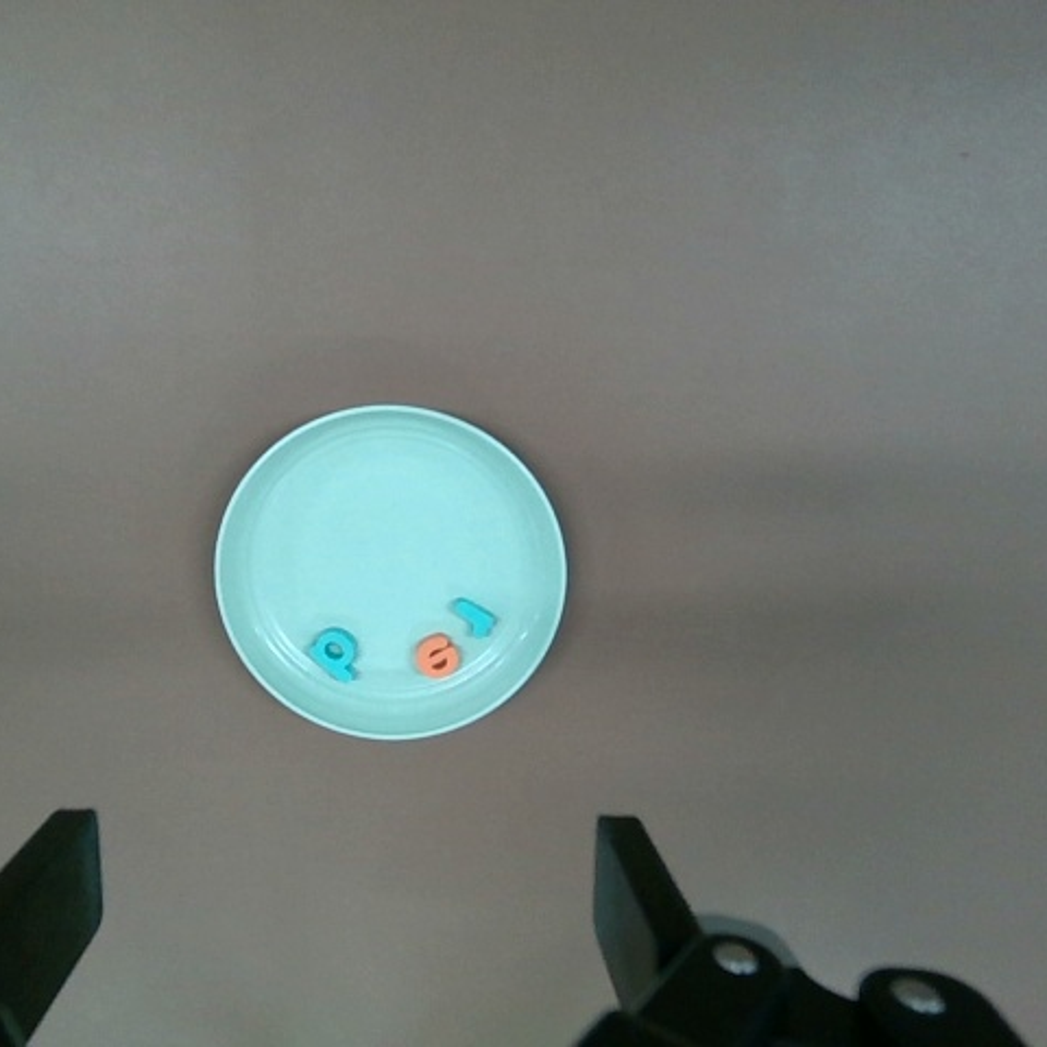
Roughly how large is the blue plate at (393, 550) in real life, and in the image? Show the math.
Real span ≈ 19.7 cm
Edge pixels: (217, 572), (566, 572)
Apparent span = 566 - 217 = 349 px
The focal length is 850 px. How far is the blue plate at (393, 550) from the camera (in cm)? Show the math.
Distance from the camera = focal length · real span / apparent span = 850 · 19.7 / 349 = 48.0 cm
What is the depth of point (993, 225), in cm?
44.1
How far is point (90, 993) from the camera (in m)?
0.587
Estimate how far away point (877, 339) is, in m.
0.457
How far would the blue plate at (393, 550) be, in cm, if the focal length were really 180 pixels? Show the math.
Distance from the camera = focal length · real span / apparent span = 180 · 19.7 / 349 = 10.2 cm
